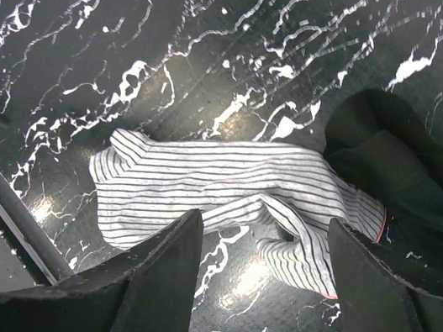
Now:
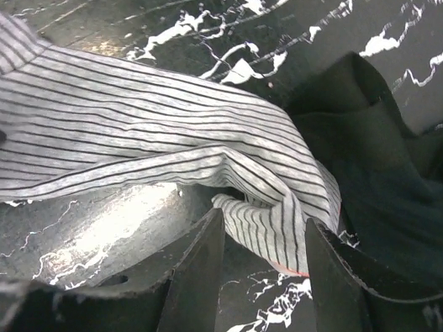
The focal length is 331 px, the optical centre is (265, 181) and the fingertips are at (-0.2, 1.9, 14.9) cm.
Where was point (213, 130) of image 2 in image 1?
[257, 181]
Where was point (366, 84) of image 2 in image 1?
[386, 112]
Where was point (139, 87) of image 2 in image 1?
[209, 158]
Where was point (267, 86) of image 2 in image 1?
[309, 133]
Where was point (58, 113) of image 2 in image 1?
[161, 186]
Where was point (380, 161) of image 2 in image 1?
[396, 183]
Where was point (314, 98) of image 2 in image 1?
[334, 138]
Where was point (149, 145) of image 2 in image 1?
[216, 200]
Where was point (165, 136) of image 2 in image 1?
[226, 191]
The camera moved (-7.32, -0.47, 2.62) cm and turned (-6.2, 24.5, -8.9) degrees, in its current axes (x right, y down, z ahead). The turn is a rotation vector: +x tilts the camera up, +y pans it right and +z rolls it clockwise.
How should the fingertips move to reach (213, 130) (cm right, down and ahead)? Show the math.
Match in image 1: (257, 181)
Lens distortion: small
With the camera's turn undone = (257, 181) rotated by (6.2, -24.5, 8.9) degrees = (107, 129)
Disparity in x = 107 - 213 = -106 px
Pixels from centre = 107 - 265 = -158 px
Depth = (focal length * move right - pixels from centre * move ahead) / disparity = (331 * (-7.32) - (-158) * 2.62) / (-106) = (-2422.92 - (-413.96)) / (-106) = -2008.96 / (-106) = 19.0 cm
Right of the camera = (x - centre x) * depth / focal length = (213 - 265) * 19.0 / 331 = -3.0 cm
Down from the camera = (y - centre y) * depth / focal length = (130 - 181) * 19.0 / 331 = -2.9 cm
From the fingertips = (right, down, depth) - fingertips = (-3.0, -2.9, 19.0) - (-0.2, 1.9, 14.9) = (-2.8, -4.8, 4.1) cm
Is that point where the fingertips would close? no
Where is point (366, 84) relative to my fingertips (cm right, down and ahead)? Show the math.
Match in image 1: (386, 112)
Lens distortion: small
With the camera's turn undone = (386, 112) rotated by (6.2, -24.5, 8.9) degrees = (252, 87)
Disparity in x = 252 - 366 = -114 px
Pixels from centre = 252 - 265 = -13 px
Depth = (focal length * move right - pixels from centre * move ahead) / disparity = (331 * (-7.32) - (-13) * 2.62) / (-114) = (-2422.92 - (-34.06)) / (-114) = -2388.86 / (-114) = 21.0 cm
Right of the camera = (x - centre x) * depth / focal length = (366 - 265) * 21.0 / 331 = 6.4 cm
Down from the camera = (y - centre y) * depth / focal length = (84 - 181) * 21.0 / 331 = -6.2 cm
From the fingertips = (right, down, depth) - fingertips = (6.4, -6.2, 21.0) - (-0.2, 1.9, 14.9) = (6.6, -8.1, 6.1) cm
Is that point where the fingertips would close? no
